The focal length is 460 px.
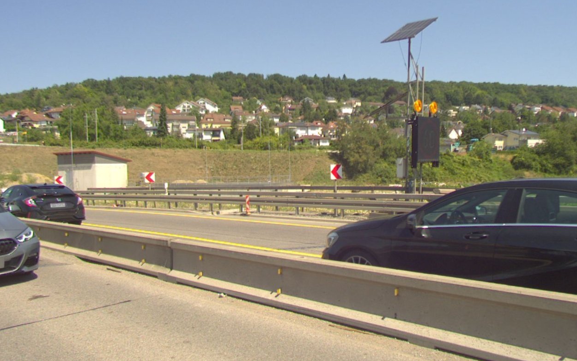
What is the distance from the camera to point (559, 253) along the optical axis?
3.85m

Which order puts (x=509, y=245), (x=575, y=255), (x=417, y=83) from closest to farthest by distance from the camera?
(x=575, y=255) → (x=509, y=245) → (x=417, y=83)

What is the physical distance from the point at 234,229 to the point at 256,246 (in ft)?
13.2

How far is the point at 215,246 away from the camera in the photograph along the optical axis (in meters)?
10.7

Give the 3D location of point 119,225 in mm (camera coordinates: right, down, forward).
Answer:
(-5914, 1545, 16316)

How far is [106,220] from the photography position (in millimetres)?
18952

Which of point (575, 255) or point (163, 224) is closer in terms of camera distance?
point (575, 255)

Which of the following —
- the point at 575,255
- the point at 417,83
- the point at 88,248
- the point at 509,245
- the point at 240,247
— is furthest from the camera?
the point at 417,83

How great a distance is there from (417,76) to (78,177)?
4579cm

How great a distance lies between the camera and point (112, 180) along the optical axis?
5213 centimetres

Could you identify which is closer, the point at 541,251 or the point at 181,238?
the point at 541,251

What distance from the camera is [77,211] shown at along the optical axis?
13381 mm

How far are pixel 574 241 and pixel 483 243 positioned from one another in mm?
745

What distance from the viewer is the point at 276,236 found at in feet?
40.0

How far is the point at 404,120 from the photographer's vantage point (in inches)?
580

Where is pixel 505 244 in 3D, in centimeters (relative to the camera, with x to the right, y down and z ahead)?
(202, 58, 425)

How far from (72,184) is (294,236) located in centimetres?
4588

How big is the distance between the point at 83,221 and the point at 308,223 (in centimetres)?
687

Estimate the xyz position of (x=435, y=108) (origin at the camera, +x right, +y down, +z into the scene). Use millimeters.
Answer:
(4717, -2227, 14650)

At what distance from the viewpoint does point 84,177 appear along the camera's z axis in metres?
50.6

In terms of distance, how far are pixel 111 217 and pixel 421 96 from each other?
14.5 m

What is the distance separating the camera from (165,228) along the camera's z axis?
14938 mm
